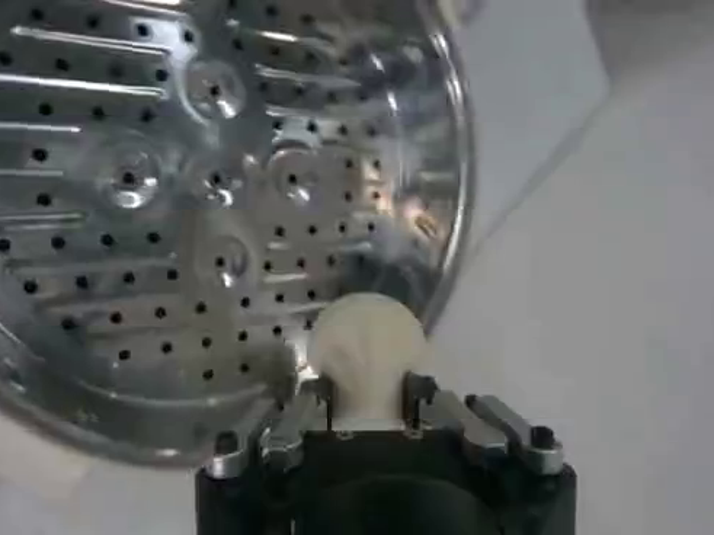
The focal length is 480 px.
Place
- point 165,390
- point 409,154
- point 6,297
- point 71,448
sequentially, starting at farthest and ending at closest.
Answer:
point 409,154, point 165,390, point 6,297, point 71,448

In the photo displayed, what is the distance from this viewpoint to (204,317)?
11.75 inches

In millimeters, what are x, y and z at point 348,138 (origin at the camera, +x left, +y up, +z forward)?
(6, 91, 336)

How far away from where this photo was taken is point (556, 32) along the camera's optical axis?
64.5 centimetres

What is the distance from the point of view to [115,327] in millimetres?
271

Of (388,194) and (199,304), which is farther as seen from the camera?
(388,194)

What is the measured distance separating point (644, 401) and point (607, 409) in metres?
0.04

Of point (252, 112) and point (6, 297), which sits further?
point (252, 112)

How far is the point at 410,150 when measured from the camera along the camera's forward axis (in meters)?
0.35

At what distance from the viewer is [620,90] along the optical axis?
0.70 m

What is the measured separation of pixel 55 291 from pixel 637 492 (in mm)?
532

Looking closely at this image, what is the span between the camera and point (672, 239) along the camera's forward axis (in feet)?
1.60

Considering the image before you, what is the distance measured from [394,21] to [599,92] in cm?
54.3

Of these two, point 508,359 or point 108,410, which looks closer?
point 108,410

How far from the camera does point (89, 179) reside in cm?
25.3

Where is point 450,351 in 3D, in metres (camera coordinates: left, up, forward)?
(-0.102, -0.092, 0.526)

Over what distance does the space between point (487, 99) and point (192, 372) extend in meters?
0.49

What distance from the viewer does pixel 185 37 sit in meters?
0.27

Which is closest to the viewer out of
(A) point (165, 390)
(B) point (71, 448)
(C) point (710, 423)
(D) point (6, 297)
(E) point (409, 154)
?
(B) point (71, 448)

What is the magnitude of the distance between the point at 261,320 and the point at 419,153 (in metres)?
0.16

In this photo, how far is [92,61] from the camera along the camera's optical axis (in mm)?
247

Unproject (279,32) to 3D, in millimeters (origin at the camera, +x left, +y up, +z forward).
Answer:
(49, 149, 301)

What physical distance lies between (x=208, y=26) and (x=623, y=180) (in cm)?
49.2
